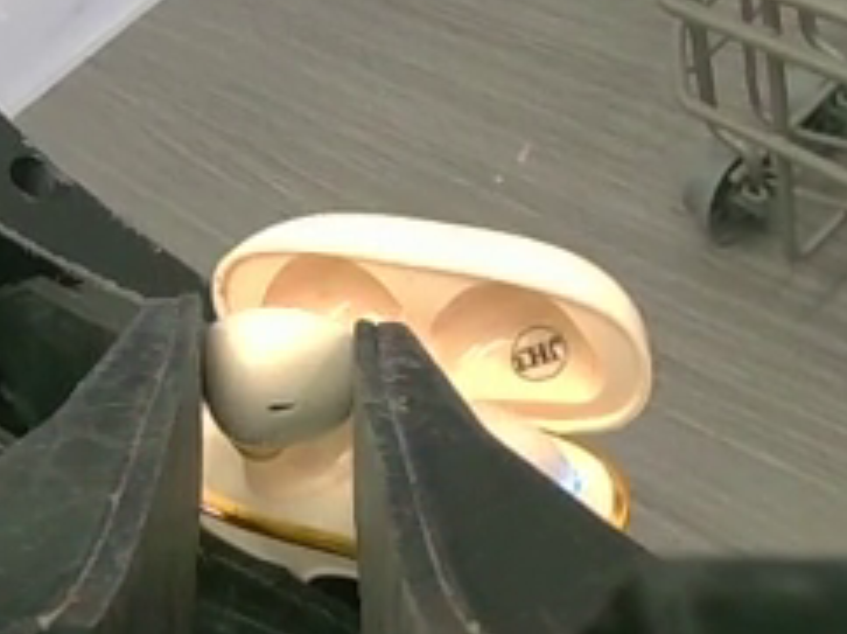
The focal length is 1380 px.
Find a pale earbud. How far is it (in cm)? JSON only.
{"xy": [274, 362], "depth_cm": 14.4}
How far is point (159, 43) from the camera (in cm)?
68.1
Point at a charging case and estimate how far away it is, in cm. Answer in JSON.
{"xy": [540, 338], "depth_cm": 15.8}
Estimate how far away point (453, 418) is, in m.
0.11
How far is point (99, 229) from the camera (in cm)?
19.1
